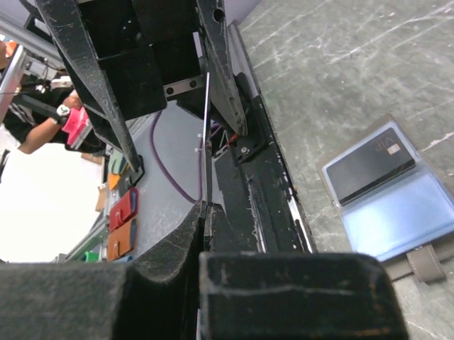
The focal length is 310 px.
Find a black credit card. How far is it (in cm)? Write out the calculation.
Position in the image: (380, 159)
Edges: (333, 190), (404, 145)
Span in pixels = sqrt((404 - 333)^2 + (190 - 145)^2) = 84 px
True span ≈ 8.6 cm
Depth = focal length * true span / span in pixels = 310 * 8.6 / 84 = 31.7 cm
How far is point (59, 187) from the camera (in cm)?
281.7
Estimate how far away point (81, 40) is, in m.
0.184
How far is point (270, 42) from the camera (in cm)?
57.7
